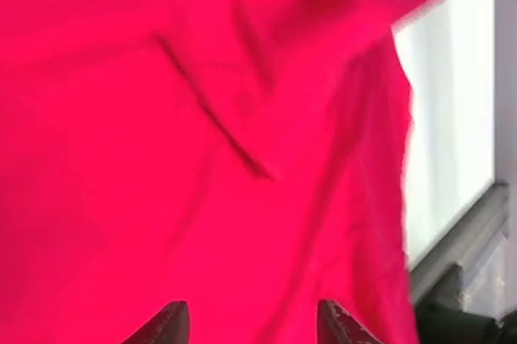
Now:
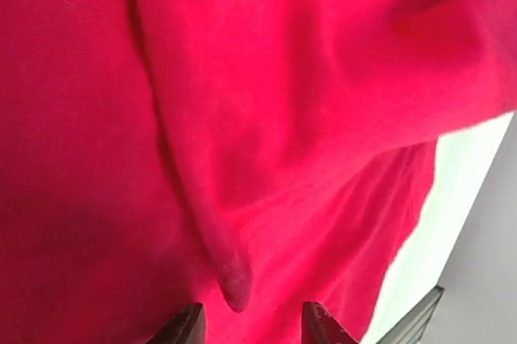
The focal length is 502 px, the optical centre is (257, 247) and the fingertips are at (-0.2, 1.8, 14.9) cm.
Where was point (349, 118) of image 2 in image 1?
[288, 68]
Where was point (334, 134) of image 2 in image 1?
[283, 79]
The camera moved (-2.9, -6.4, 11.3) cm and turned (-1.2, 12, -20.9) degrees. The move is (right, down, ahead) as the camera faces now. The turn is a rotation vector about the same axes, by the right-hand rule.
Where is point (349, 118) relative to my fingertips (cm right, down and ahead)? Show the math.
Match in image 1: (288, 68)
Lens distortion: small
Without the rotation = (288, 68) rotated by (1.2, -12, 20.9) degrees = (249, 61)
Parallax in x = 249 − 349 = -100 px
Pixels from centre = 249 − 257 = -8 px
Depth = (focal length × move right − pixels from centre × move ahead) ÷ parallax = (502 × (-2.9) − (-8) × 11.3) ÷ (-100) = (-1455.8 − (-90.4)) ÷ (-100) = -1365.4 ÷ (-100) = 13.7 cm
Right of the camera = (x − centre x) × depth ÷ focal length = (349 − 257) × 13.7 ÷ 502 = 2.5 cm
Down from the camera = (y − centre y) × depth ÷ focal length = (118 − 247) × 13.7 ÷ 502 = -3.5 cm
From the fingertips = (right, down, depth) − fingertips = (2.5, -3.5, 13.7) − (-0.2, 1.8, 14.9) = (2.7, -5.3, -1.2) cm
Is that point where the fingertips would close? no
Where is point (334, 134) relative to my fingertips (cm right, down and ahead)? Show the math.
Match in image 1: (283, 79)
Lens distortion: small
Without the rotation = (283, 79) rotated by (1.2, -12, 20.9) degrees = (240, 69)
Parallax in x = 240 − 334 = -94 px
Pixels from centre = 240 − 257 = -17 px
Depth = (focal length × move right − pixels from centre × move ahead) ÷ parallax = (502 × (-2.9) − (-17) × 11.3) ÷ (-94) = (-1455.8 − (-192.1)) ÷ (-94) = -1263.7 ÷ (-94) = 13.4 cm
Right of the camera = (x − centre x) × depth ÷ focal length = (334 − 257) × 13.4 ÷ 502 = 2.1 cm
Down from the camera = (y − centre y) × depth ÷ focal length = (134 − 247) × 13.4 ÷ 502 = -3.0 cm
From the fingertips = (right, down, depth) − fingertips = (2.1, -3.0, 13.4) − (-0.2, 1.8, 14.9) = (2.3, -4.8, -1.5) cm
Is that point where the fingertips would close? no
